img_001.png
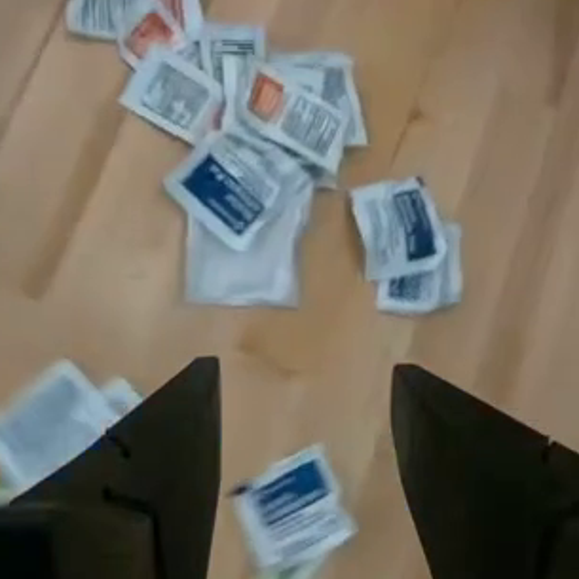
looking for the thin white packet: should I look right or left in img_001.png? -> Left
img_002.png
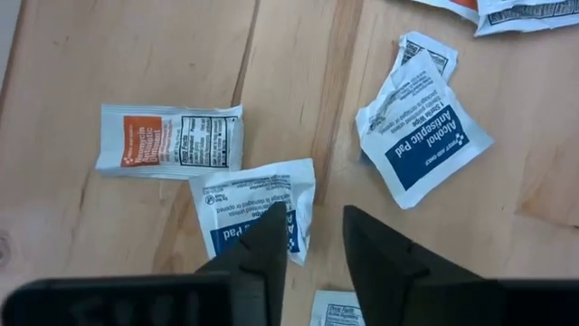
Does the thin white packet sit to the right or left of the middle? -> Right
